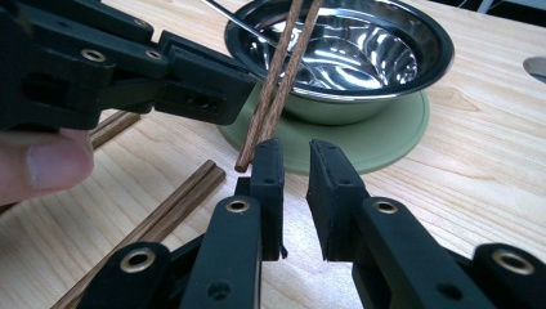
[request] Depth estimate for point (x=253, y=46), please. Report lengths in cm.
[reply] 18 cm
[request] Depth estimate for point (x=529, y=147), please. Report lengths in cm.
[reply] 18 cm
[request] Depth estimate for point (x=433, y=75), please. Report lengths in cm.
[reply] 14 cm
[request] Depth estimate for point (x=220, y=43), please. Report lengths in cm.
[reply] 26 cm
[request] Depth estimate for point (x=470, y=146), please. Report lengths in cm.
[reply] 18 cm
